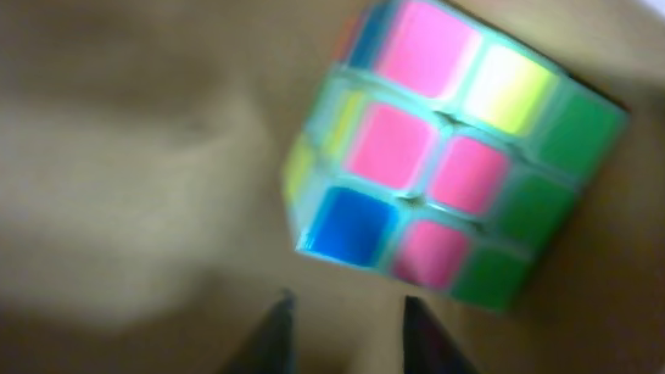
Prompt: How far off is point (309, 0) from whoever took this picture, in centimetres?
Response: 11.9

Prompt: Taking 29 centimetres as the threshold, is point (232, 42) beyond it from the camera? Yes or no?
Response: no

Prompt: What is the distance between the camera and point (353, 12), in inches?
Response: 4.8

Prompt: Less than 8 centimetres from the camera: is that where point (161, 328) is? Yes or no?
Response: no

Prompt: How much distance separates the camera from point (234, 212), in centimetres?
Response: 13.9

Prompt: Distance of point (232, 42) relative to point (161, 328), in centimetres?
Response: 10.7

